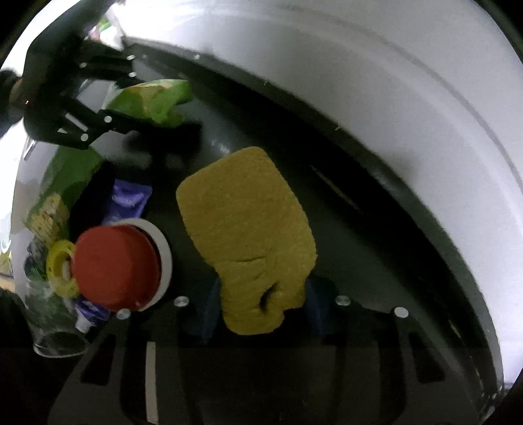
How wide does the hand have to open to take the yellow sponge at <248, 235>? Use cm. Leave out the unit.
5.9
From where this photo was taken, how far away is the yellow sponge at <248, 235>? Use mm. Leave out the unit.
101
